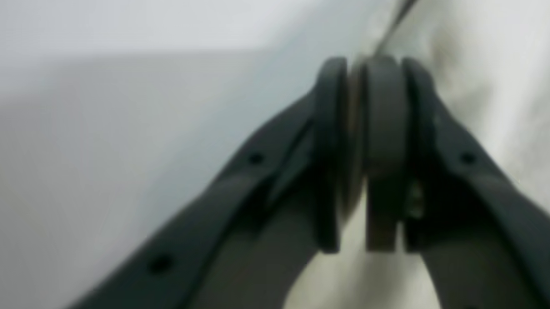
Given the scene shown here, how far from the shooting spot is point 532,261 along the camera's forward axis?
0.057m

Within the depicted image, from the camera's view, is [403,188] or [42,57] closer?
[403,188]

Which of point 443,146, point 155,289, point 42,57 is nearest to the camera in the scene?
point 155,289

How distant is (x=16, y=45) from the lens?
0.472 ft

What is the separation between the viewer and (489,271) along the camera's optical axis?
0.222 ft

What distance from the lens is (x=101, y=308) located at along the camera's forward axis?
2.42 inches

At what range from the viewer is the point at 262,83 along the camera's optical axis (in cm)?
13.6

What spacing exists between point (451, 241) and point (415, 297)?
62 mm

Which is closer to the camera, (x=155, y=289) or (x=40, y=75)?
(x=155, y=289)

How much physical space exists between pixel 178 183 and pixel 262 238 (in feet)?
0.233

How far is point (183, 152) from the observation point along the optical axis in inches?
5.71

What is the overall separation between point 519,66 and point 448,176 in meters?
0.072

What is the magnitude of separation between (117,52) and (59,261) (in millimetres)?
68

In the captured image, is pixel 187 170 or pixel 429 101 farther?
pixel 187 170

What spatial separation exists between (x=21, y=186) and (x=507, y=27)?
154 mm

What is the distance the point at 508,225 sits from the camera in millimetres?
64

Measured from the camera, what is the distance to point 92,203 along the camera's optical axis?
0.153 metres

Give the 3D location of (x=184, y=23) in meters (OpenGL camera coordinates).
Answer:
(-0.025, 0.038, -0.135)

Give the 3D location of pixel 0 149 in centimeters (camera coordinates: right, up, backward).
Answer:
(-7.9, 0.2, -15.3)

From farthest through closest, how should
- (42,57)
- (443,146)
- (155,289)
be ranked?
(42,57), (443,146), (155,289)

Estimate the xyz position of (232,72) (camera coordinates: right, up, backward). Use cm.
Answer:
(-1.2, 2.4, -13.7)

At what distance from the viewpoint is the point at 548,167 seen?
13.3 centimetres

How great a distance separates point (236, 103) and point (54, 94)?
0.171 ft
